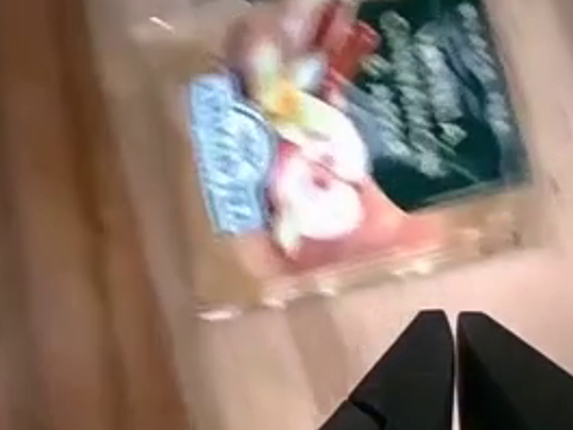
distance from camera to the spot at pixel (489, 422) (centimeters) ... 7.6
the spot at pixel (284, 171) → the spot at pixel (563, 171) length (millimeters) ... 55
